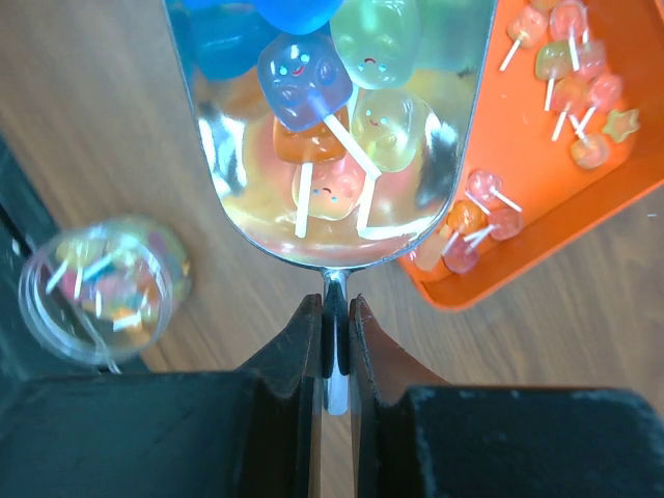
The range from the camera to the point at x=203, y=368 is 320 mm.
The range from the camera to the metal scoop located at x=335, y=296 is 118 mm.
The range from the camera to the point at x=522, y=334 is 313 mm.
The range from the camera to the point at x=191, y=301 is 301 mm.
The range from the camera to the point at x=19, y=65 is 258 mm.
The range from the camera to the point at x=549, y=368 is 321 mm.
